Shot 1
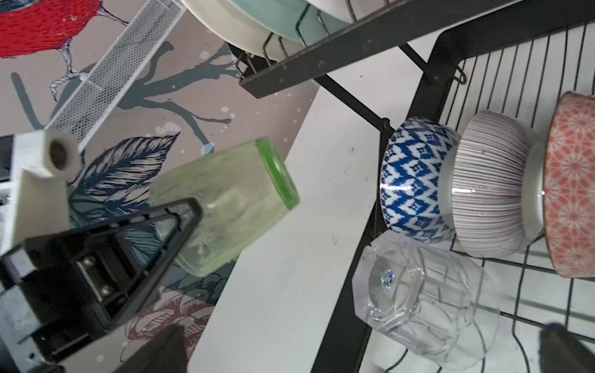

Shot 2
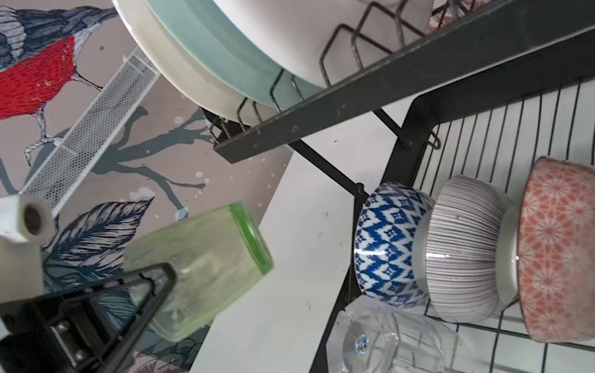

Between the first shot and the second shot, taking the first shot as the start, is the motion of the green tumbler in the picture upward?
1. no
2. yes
1.
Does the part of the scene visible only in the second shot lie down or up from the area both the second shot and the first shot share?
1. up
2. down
1.
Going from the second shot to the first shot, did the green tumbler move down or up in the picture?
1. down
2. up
2.
